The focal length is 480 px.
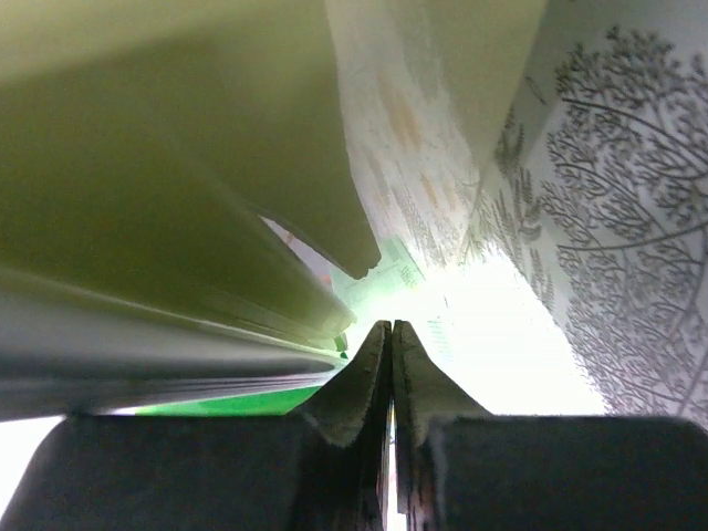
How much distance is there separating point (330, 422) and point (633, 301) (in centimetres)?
6.3

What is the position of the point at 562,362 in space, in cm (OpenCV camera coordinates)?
(6.7, 3.1, 14.7)

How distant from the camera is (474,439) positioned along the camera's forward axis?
0.104 feet

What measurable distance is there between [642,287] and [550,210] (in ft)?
0.11

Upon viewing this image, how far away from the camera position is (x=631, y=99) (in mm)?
67

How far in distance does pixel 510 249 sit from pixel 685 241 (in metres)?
0.09

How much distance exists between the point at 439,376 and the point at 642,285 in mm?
42

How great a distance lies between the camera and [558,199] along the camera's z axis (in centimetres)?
10.4

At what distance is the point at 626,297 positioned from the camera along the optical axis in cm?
9.1

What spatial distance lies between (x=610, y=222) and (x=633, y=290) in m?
0.01

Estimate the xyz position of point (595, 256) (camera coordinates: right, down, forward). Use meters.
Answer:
(0.051, -0.002, 0.097)

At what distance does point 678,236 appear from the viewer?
0.07 metres

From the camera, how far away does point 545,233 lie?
0.393 ft

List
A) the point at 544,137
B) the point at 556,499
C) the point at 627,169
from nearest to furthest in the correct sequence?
the point at 556,499
the point at 627,169
the point at 544,137

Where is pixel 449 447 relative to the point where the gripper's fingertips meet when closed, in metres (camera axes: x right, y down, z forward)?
(-0.006, -0.008, -0.117)

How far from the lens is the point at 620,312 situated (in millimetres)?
96

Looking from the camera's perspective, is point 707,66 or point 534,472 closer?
point 534,472

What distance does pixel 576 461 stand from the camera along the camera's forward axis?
30mm

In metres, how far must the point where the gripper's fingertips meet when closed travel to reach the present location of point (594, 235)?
0.07

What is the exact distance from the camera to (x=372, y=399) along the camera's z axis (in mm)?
83

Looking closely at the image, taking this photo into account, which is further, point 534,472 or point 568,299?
point 568,299

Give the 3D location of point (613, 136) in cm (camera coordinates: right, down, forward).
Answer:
(4.3, -2.1, 7.5)

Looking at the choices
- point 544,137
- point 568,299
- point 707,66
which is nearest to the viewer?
point 707,66

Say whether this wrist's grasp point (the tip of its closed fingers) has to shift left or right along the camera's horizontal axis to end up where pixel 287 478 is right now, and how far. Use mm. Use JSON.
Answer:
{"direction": "left", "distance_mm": 17}

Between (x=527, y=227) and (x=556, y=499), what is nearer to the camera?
(x=556, y=499)

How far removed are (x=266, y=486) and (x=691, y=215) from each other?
0.07 metres
